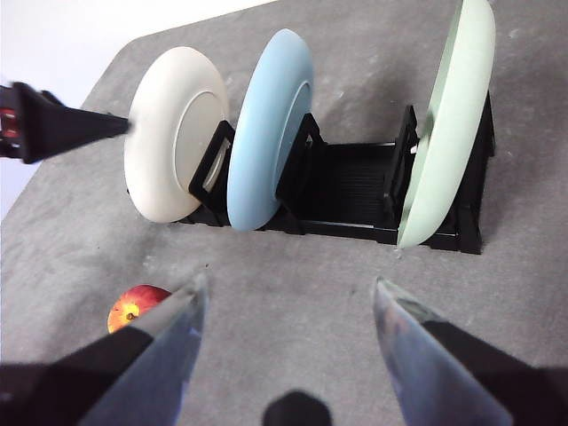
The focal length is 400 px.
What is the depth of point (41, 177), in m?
0.795
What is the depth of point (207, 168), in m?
0.469
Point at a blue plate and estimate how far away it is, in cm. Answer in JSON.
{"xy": [277, 102], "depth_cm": 31.3}
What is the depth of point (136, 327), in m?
0.095
